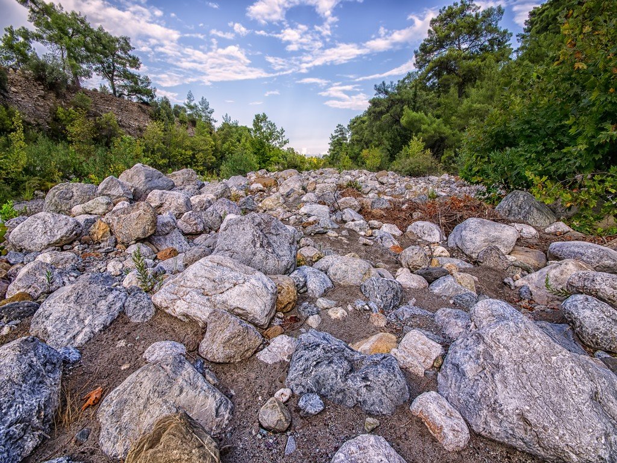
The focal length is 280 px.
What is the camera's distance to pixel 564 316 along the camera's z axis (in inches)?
91.6

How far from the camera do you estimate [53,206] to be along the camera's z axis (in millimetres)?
5016

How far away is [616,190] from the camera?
3.79 metres

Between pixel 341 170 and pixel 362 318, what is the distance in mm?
11773

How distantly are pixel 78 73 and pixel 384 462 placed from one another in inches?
1372

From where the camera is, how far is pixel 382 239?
187 inches

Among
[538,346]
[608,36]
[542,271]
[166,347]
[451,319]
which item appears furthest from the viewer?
[608,36]

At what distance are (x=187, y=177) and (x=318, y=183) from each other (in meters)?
4.36

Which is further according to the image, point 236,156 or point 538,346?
point 236,156

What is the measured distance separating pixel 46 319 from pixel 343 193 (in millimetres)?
6221

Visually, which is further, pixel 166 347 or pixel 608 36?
pixel 608 36

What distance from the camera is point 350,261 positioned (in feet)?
11.1

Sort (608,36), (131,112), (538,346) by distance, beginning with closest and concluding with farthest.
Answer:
(538,346) < (608,36) < (131,112)

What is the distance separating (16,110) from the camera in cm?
1530

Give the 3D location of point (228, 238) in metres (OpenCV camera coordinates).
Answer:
(-0.98, 0.09, 3.39)

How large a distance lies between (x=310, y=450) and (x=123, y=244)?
381cm

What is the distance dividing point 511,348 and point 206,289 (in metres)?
2.25

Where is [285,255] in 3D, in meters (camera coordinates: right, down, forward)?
(-0.28, 0.30, 3.35)

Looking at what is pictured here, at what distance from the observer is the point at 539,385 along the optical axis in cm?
149

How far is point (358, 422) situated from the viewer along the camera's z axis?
61.6 inches

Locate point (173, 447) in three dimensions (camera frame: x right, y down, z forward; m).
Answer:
(-0.58, 0.93, 1.19)

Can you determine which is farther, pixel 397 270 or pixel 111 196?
pixel 111 196

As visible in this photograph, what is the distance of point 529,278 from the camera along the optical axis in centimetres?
322
